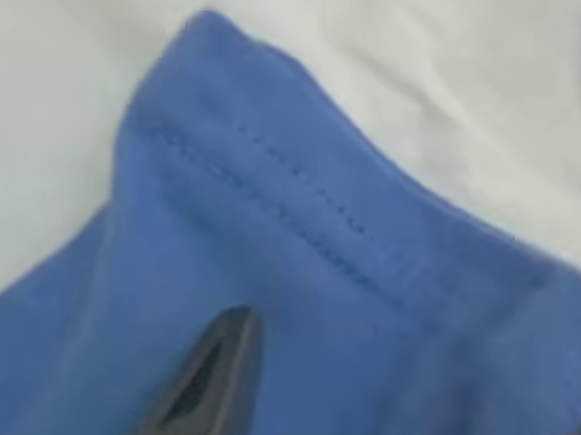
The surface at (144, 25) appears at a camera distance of 0.12 m.
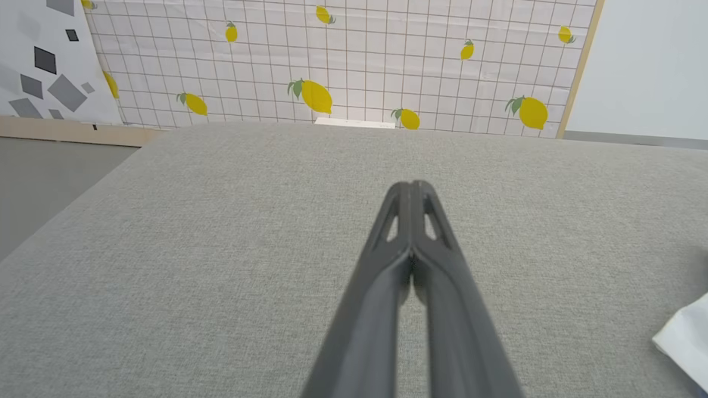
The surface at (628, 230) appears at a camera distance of 0.30 m.
